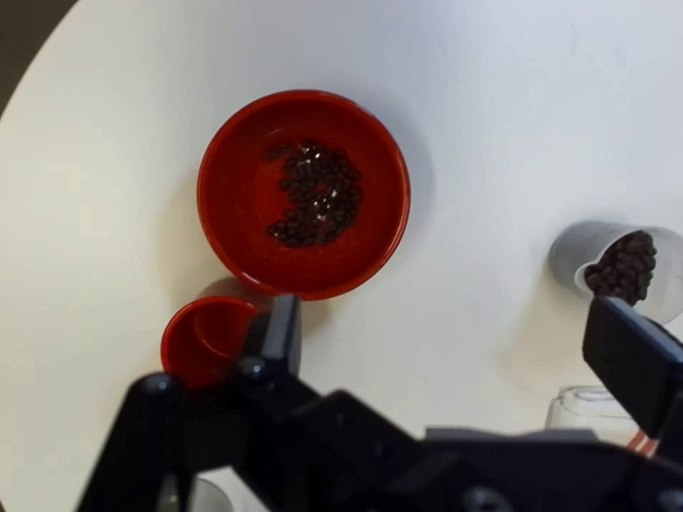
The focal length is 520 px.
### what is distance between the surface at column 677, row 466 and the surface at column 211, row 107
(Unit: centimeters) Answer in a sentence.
The segment joining the surface at column 677, row 466 and the surface at column 211, row 107 has a length of 43.2 centimeters.

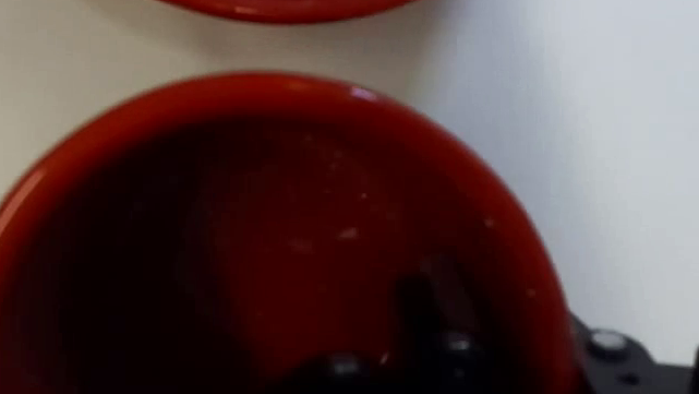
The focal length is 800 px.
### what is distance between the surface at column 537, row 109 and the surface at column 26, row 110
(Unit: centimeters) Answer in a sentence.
The segment joining the surface at column 537, row 109 and the surface at column 26, row 110 has a length of 16.4 centimeters.

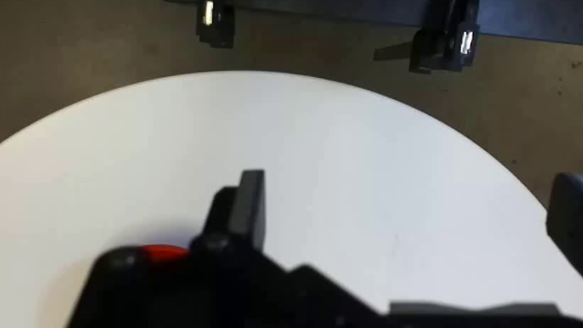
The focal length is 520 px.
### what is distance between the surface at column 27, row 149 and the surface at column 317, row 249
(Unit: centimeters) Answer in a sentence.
The segment joining the surface at column 27, row 149 and the surface at column 317, row 249 has a length of 33.5 centimeters.

